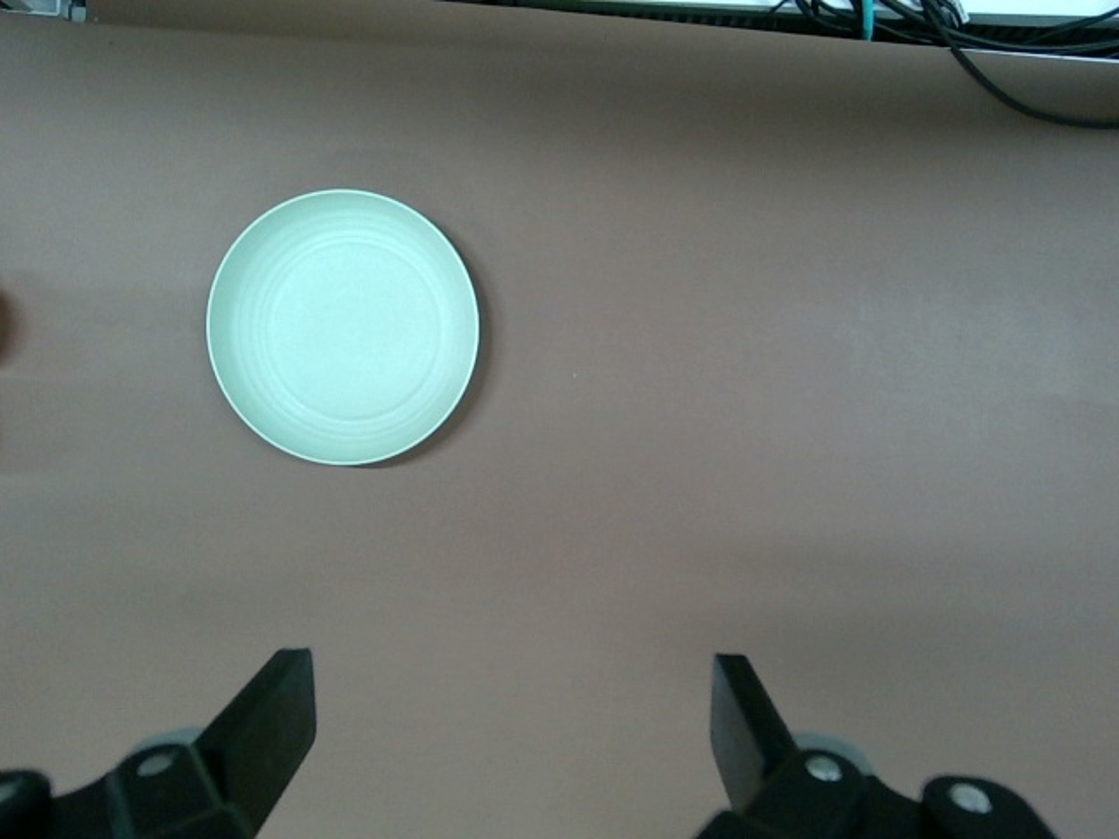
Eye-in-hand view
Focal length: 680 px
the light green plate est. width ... 226 mm.
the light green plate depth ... 576 mm.
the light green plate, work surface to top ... 20 mm.
